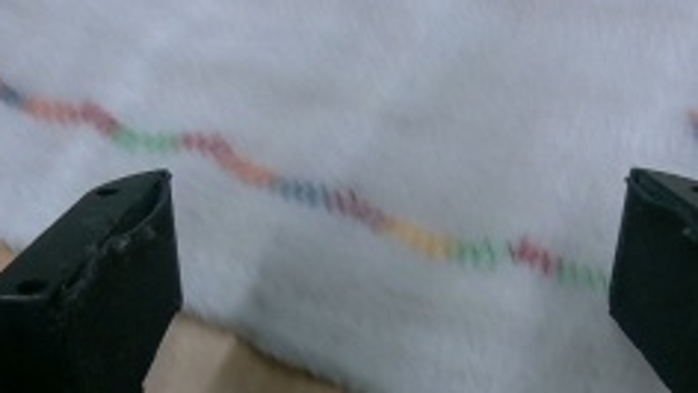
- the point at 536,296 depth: 112 mm.
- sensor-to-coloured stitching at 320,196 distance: 124 mm.
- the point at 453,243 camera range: 118 mm.
